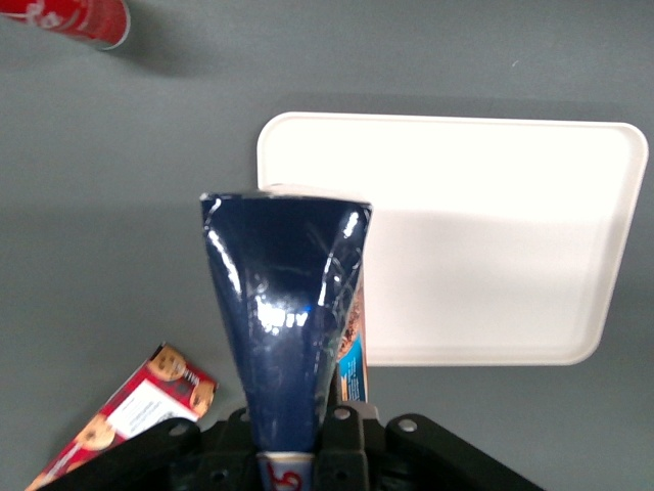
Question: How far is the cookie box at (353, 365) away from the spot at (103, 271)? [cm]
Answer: 28.6

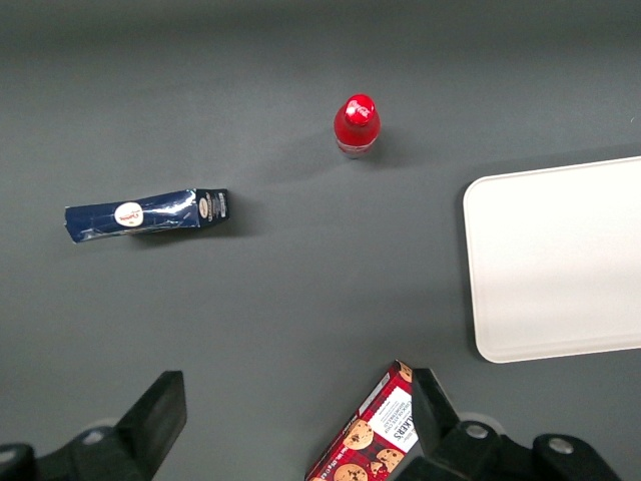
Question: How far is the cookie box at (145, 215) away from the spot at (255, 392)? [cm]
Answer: 30.9

